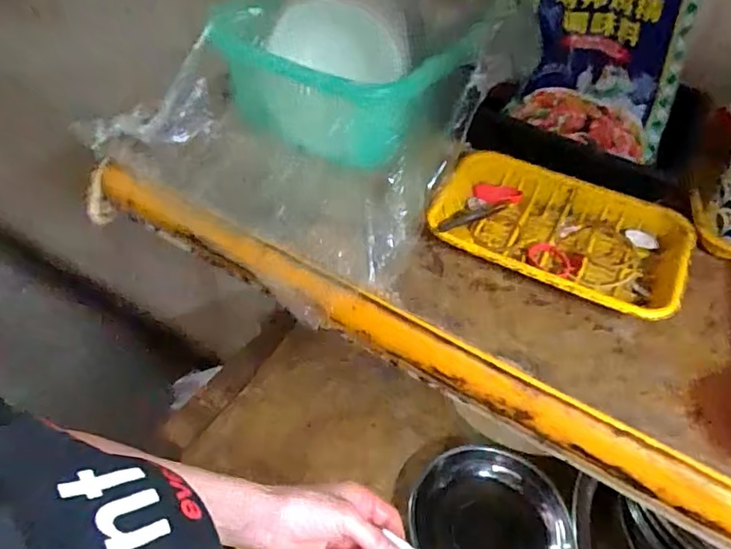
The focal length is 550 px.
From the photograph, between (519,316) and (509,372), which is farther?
(519,316)

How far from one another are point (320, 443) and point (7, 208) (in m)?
1.289

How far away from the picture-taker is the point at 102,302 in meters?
1.621

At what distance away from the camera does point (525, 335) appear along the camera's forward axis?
36.0cm

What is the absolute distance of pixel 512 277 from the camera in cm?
39.5

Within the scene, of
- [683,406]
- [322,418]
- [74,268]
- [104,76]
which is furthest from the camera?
[74,268]

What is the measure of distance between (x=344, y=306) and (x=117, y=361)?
1469 mm

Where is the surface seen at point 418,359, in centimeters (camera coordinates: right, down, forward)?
(3.4, 5.5, 35.3)

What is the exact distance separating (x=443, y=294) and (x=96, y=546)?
0.247 m

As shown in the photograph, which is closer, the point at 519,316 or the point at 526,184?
the point at 519,316

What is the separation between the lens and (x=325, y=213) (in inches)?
15.93

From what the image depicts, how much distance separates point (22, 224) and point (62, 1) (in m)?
0.874

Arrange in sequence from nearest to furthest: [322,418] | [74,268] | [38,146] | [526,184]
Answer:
[526,184] → [322,418] → [38,146] → [74,268]

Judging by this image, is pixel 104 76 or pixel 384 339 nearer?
pixel 384 339

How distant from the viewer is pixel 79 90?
0.970 meters

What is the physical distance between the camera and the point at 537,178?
1.453 feet

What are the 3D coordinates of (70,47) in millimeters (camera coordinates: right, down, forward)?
(-498, -383, 923)

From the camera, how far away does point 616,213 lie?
1.391 ft

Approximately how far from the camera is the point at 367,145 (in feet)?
1.465

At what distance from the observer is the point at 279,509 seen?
1.383 feet

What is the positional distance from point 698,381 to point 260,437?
543mm

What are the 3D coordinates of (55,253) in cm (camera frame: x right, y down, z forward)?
(-89.3, -6.1, 157.5)

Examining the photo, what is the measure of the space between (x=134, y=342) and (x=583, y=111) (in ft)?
4.930
